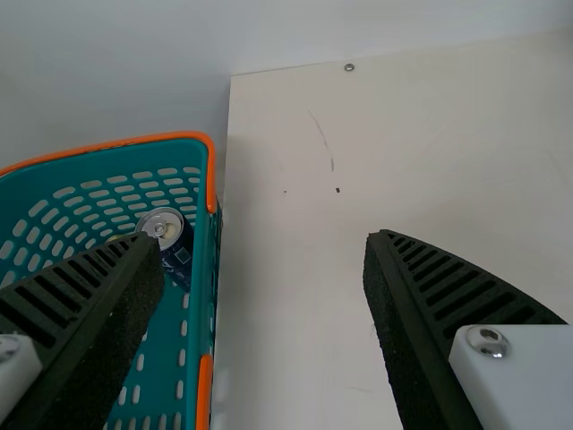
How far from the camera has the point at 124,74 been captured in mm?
505

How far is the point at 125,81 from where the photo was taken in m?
0.514

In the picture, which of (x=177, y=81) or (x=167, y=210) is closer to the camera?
(x=167, y=210)

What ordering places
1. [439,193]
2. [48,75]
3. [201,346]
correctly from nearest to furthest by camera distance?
[201,346]
[439,193]
[48,75]

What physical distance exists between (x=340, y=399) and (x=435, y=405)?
0.247 meters

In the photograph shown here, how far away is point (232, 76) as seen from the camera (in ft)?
1.684

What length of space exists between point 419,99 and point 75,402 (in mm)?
460

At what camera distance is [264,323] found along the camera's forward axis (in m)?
0.318

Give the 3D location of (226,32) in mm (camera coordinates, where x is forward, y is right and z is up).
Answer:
(459, -80, 234)

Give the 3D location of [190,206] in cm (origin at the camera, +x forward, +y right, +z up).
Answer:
(49.2, -13.6, 0.4)

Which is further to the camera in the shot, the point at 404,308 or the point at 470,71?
the point at 470,71

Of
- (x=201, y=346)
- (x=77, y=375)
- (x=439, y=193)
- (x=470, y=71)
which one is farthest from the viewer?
(x=470, y=71)

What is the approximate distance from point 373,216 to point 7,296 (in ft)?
1.052

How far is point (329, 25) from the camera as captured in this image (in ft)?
1.497

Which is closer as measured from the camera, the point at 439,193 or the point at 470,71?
the point at 439,193

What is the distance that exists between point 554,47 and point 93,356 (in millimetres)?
601

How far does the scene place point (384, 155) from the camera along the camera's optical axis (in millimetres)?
400

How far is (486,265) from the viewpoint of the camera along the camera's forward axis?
1.047 ft

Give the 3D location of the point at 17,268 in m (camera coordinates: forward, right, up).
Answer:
(0.397, -0.309, -0.067)

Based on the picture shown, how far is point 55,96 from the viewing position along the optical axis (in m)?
0.530

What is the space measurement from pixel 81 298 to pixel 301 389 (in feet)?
0.811

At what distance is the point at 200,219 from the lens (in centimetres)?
31.0

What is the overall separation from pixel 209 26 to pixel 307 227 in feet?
0.976
